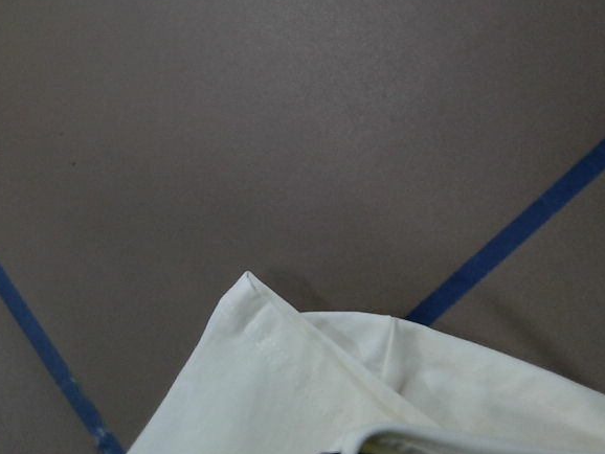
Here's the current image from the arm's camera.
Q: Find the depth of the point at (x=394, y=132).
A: 234 millimeters.
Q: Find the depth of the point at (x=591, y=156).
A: 212 millimeters.
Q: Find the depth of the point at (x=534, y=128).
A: 219 millimeters.
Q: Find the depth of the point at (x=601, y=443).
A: 193 millimeters.
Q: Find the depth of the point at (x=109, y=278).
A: 258 millimeters.
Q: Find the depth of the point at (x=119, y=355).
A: 250 millimeters.
